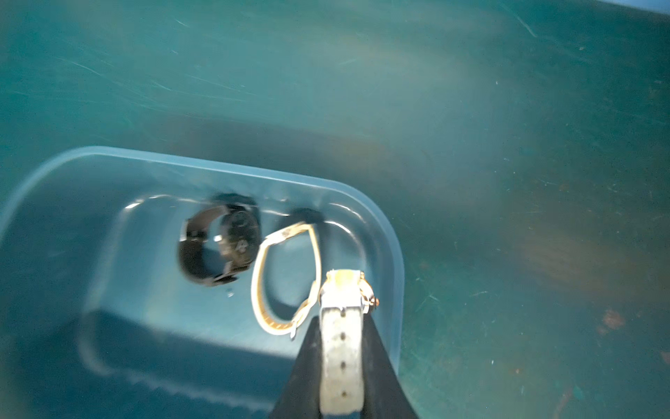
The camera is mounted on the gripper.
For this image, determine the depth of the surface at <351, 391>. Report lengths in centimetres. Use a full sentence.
The distance from the camera to the surface at <351, 391> is 7.0 cm.
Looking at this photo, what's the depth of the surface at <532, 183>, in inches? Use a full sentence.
The surface at <532, 183> lies at roughly 8.1 in from the camera.
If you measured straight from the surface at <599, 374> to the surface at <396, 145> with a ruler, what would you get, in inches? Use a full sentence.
The Euclidean distance from the surface at <599, 374> to the surface at <396, 145> measures 8.9 in.
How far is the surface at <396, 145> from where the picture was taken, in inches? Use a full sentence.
The surface at <396, 145> appears at a camera distance of 8.5 in.
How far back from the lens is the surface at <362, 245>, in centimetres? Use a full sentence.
The surface at <362, 245> sits 19.5 cm from the camera.
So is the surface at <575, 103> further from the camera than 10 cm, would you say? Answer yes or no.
yes
